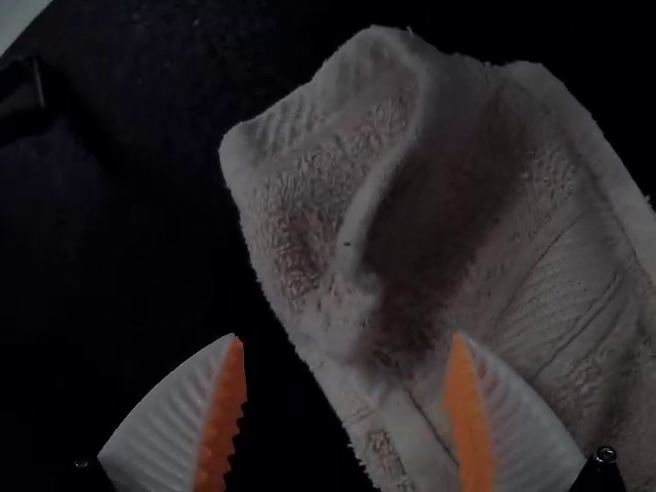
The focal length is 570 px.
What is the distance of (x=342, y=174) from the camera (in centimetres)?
14.4

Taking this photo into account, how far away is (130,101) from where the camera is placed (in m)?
0.259

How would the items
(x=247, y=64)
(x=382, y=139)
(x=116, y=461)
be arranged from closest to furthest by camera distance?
(x=116, y=461) < (x=382, y=139) < (x=247, y=64)

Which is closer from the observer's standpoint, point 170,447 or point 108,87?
point 170,447

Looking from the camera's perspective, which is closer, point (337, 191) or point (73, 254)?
point (337, 191)

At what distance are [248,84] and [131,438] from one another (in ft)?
0.537

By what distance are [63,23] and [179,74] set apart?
0.158 metres

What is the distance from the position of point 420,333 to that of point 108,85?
22.3 centimetres

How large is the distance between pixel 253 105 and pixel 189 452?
15.5cm

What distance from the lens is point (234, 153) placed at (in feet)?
0.502

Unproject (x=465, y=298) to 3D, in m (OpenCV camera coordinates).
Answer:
(0.034, 0.011, 0.145)

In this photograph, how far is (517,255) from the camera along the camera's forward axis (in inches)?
5.66

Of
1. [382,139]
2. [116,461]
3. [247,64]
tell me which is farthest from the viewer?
[247,64]

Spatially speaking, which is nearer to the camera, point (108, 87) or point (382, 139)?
point (382, 139)

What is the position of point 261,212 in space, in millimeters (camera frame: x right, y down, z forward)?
(-19, -12, 149)

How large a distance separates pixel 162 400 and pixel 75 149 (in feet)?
0.646

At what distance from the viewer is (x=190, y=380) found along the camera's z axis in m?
0.131

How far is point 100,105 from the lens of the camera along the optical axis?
0.269 m

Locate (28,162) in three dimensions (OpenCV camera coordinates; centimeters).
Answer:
(-18.3, -5.6, 28.6)

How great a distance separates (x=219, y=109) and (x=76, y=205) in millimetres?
91

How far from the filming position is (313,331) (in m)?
0.142

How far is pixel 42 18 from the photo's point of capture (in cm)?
34.0

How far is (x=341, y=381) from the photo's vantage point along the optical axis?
0.146 metres
